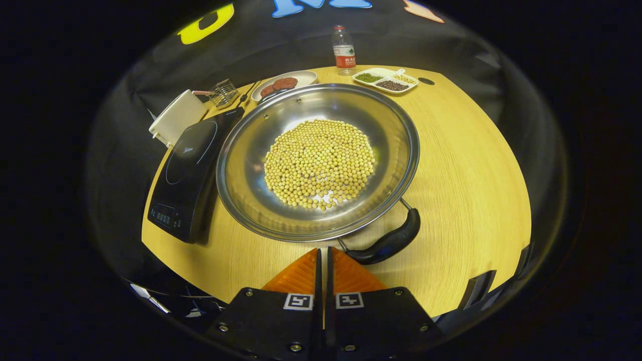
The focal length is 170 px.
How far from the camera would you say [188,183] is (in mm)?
222

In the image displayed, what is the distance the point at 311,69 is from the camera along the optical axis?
476mm

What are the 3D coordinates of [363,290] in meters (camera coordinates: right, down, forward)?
(0.025, 0.072, 0.074)

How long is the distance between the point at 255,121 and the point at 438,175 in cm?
30.8

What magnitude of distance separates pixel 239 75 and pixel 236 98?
6.06 inches

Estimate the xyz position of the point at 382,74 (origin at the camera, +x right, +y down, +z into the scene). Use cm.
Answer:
(17.8, -36.5, 34.2)

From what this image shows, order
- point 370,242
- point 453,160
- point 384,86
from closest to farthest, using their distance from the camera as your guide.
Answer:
point 370,242 → point 453,160 → point 384,86

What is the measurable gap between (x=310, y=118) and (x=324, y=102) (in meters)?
0.041

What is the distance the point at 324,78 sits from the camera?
16.18 inches

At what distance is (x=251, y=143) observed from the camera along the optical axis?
0.233 m

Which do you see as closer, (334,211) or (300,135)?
(334,211)

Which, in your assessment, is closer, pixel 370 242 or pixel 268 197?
pixel 370 242

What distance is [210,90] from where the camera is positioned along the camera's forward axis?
1.299 feet

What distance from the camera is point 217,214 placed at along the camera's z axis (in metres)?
0.236

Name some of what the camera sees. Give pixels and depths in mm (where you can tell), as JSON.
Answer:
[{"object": "table", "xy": [466, 165]}, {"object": "induction cooktop", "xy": [188, 170], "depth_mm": 238}, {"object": "pot", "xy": [318, 161], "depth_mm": 225}]

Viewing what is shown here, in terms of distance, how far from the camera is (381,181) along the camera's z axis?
0.606 ft

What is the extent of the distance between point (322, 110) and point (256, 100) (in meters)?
0.268

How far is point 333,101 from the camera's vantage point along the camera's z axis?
235 millimetres
